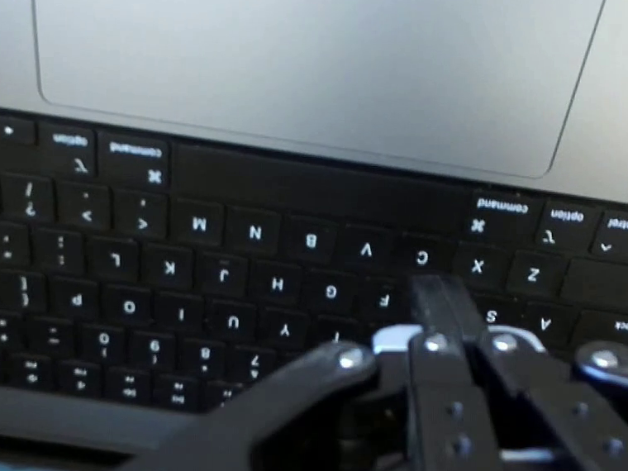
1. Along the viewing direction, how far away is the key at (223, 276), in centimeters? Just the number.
21.4
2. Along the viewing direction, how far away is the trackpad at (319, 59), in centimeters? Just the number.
17.9
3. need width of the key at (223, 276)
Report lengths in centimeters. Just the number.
1.7
